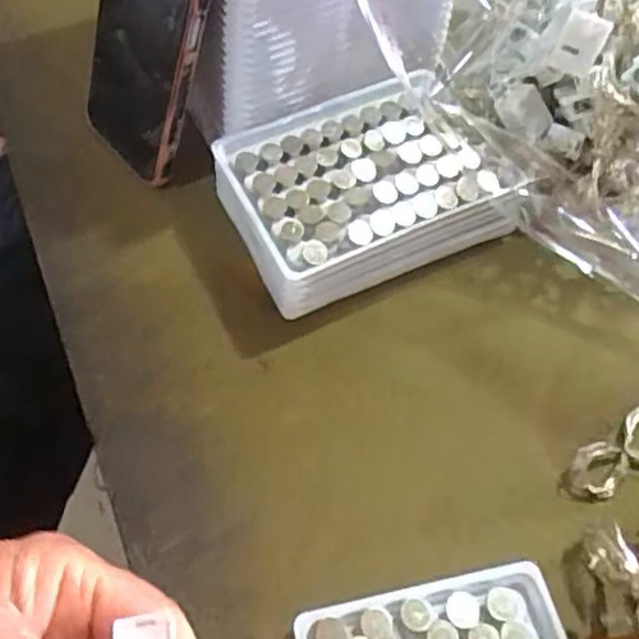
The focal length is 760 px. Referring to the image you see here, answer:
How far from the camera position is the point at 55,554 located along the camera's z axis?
0.867 feet

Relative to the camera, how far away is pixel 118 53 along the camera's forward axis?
1.442 metres

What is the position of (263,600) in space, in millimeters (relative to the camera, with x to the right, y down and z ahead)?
(-22, 106, 302)

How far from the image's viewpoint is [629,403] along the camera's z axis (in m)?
0.346

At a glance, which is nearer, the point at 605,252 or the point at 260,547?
the point at 260,547

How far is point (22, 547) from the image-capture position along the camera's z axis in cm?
26.2

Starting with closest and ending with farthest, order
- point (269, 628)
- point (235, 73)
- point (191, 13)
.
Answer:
1. point (269, 628)
2. point (191, 13)
3. point (235, 73)

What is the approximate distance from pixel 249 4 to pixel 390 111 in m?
0.095

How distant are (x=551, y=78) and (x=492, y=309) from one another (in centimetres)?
11.3

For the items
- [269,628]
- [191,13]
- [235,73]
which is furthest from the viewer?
[235,73]

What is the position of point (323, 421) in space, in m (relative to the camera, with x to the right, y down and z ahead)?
(0.001, 0.043, 0.336)

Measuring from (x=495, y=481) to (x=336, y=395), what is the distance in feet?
0.241

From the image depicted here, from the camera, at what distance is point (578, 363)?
1.171 ft

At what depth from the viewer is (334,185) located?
1.177 feet

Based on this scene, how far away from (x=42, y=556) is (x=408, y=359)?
17.4cm

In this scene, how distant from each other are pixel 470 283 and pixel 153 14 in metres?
1.234

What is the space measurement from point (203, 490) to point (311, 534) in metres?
0.048

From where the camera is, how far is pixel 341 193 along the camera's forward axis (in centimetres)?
35.6

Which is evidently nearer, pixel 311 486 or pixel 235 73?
pixel 311 486

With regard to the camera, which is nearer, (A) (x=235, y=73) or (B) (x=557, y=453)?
(B) (x=557, y=453)

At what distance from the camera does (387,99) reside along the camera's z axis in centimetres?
39.0

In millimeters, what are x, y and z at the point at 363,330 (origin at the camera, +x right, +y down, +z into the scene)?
(20, 4, 359)

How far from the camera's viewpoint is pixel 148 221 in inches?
15.67
